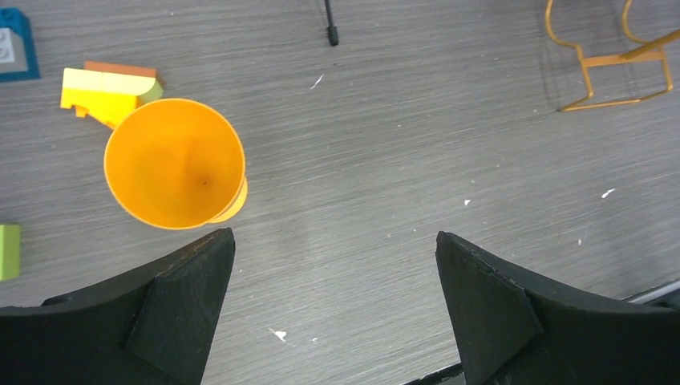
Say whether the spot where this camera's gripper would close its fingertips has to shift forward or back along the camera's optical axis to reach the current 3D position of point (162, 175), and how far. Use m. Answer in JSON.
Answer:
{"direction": "forward", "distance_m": 0.133}

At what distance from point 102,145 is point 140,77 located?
0.083 m

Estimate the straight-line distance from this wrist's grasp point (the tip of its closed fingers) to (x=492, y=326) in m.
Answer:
0.074

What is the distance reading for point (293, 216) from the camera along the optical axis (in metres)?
0.394

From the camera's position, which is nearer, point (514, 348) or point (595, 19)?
point (514, 348)

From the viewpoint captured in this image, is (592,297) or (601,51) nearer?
(592,297)

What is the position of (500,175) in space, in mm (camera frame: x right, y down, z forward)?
(215, -24, 461)

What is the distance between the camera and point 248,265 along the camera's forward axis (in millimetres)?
378

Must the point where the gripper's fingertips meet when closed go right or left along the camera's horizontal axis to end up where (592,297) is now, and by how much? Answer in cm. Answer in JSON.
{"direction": "right", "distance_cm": 6.0}

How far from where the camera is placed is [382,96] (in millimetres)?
431

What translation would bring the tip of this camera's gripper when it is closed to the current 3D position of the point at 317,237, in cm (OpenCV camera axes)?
(-2.3, 3.2, 24.9)

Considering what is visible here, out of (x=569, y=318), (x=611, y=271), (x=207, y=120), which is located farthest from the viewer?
(x=611, y=271)

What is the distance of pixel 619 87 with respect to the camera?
52.2 cm

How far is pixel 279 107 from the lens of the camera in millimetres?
401

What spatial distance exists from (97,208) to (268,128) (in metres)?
0.193

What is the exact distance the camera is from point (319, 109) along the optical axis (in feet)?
1.350

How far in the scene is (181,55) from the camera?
0.381 meters

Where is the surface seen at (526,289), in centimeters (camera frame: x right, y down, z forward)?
(4.4, 2.3, 8.2)

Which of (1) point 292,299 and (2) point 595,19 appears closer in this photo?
(1) point 292,299

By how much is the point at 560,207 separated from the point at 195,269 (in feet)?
1.676

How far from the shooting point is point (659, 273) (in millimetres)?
509

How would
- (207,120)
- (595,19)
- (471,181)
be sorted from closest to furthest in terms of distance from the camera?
(207,120), (471,181), (595,19)

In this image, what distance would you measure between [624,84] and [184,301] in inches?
26.40

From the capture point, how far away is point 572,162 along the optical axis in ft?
1.607

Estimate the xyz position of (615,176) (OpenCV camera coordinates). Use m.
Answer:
(0.407, -0.025, 0.506)

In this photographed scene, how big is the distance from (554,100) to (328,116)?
0.333m

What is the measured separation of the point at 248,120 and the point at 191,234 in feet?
0.457
